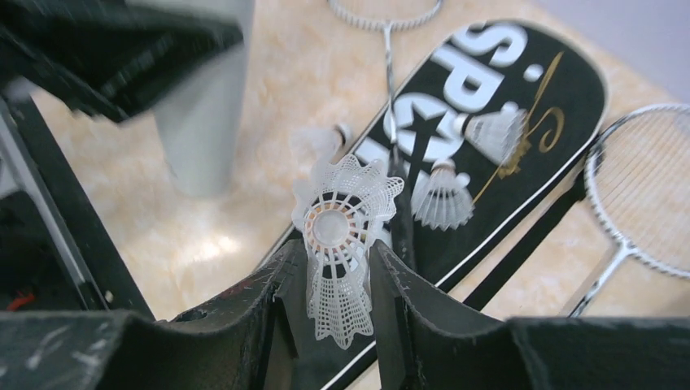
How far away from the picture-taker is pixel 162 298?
37.4 cm

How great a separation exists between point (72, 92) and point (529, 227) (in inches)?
16.99

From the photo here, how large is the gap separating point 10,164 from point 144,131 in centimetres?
16.3

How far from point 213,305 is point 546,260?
0.407m

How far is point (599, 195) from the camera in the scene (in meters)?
0.426

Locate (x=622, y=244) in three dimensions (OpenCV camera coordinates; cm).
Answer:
(30.7, 5.2, 38.4)

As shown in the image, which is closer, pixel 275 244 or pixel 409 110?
pixel 275 244

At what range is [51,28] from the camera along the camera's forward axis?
151mm

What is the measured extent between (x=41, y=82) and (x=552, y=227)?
0.465 m

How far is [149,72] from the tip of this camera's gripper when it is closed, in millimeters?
139

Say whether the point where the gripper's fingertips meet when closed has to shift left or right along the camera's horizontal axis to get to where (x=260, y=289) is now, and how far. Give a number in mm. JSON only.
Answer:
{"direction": "left", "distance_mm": 17}

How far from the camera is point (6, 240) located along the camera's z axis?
0.351 meters

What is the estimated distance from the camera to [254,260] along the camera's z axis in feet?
1.282

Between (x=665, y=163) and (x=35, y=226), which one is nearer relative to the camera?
(x=35, y=226)

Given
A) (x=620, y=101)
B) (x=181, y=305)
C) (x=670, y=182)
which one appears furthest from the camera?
(x=620, y=101)

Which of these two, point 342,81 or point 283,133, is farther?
point 342,81

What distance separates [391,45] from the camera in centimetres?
52.5

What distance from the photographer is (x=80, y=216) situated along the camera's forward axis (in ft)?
1.363

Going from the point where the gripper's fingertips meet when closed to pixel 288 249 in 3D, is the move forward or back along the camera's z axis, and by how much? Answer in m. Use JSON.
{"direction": "back", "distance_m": 0.023}

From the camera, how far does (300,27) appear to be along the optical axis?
54.2cm

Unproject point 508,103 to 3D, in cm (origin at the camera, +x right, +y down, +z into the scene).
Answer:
(21.7, -12.5, 46.6)

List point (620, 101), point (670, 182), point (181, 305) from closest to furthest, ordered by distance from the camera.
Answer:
point (181, 305), point (670, 182), point (620, 101)

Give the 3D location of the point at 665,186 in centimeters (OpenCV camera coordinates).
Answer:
(39.8, -1.4, 43.2)

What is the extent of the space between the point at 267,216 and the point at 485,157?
273 mm

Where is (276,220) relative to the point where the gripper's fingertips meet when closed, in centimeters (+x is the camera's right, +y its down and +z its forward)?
(-7.6, 0.6, 26.1)

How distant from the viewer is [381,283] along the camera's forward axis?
106 mm

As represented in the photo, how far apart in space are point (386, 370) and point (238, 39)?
191mm
